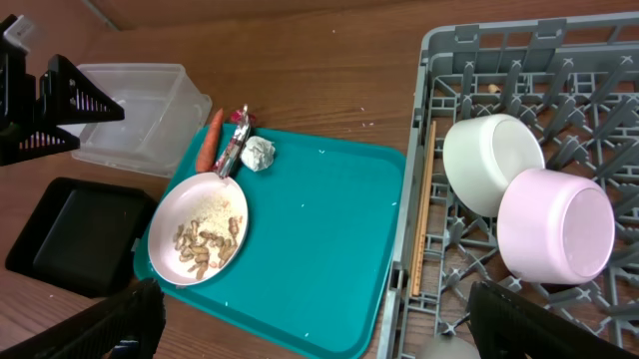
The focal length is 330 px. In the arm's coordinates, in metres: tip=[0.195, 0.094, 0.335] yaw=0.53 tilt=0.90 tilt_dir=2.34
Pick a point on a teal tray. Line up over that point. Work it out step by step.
Teal tray: at (298, 289)
Where the gripper would land: (390, 319)
Error right in the image ≈ -0.130 m
Error up in the image ≈ 0.040 m
Image right, in the arm's axes = (cos(yaw), sin(yaw)) = (cos(0.53), sin(0.53)) = (0.863, 0.506)
Image up, in the arm's axes = (-sin(yaw), cos(yaw)) = (-0.506, 0.863)
Move = error right * image right + error up * image up = -0.130 * (0.863, 0.506) + 0.040 * (-0.506, 0.863) = (-0.132, -0.031) m
Goal = tip + move = (0.195, 0.094) + (-0.132, -0.031) = (0.063, 0.063) m
Distance to move = sqrt((-0.132)^2 + (-0.031)^2) = 0.136 m
Lined up to begin with (within 0.02 m)? 0.136 >= 0.02, so no
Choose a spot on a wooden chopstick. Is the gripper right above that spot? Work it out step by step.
Wooden chopstick: at (426, 180)
Where the gripper would land: (390, 319)
Error right in the image ≈ 0.055 m
Error up in the image ≈ 0.174 m
Image right, in the arm's axes = (cos(yaw), sin(yaw)) = (cos(0.53), sin(0.53)) = (0.863, 0.506)
Image up, in the arm's axes = (-sin(yaw), cos(yaw)) = (-0.506, 0.863)
Move = error right * image right + error up * image up = 0.055 * (0.863, 0.506) + 0.174 * (-0.506, 0.863) = (-0.041, 0.178) m
Goal = tip + move = (0.195, 0.094) + (-0.041, 0.178) = (0.154, 0.272) m
Distance to move = sqrt((-0.041)^2 + 0.178^2) = 0.183 m
Lined up (within 0.02 m)? 0.183 >= 0.02, so no
